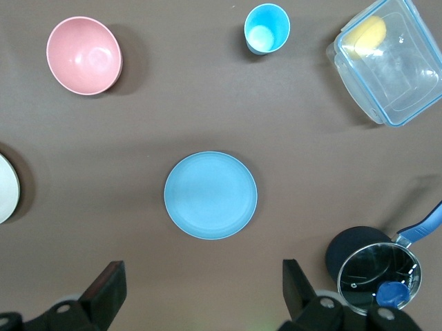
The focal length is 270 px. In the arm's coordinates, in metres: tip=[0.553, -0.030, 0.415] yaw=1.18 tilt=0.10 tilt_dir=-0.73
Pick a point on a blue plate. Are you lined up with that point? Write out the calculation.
Blue plate: pixel (210, 195)
Spot straight below the gripper: (221, 153)
Gap right in the image ≈ -0.027 m
Gap up in the image ≈ -0.095 m
Image right, in the arm's axes = (cos(yaw), sin(yaw)) = (cos(1.18), sin(1.18)) = (0.381, 0.925)
Image up, in the arm's axes = (-sin(yaw), cos(yaw)) = (-0.925, 0.381)
Move = gap right · image right + gap up · image up = -0.027 · (0.381, 0.925) + (-0.095) · (-0.925, 0.381) = (0.078, -0.061) m
New position = tip + move = (0.553, -0.030) + (0.078, -0.061) = (0.631, -0.091) m
Distance to move = √(0.078² + (-0.061)²) = 0.099 m
Lined up (within 0.02 m)? 0.099 ≥ 0.02, so no
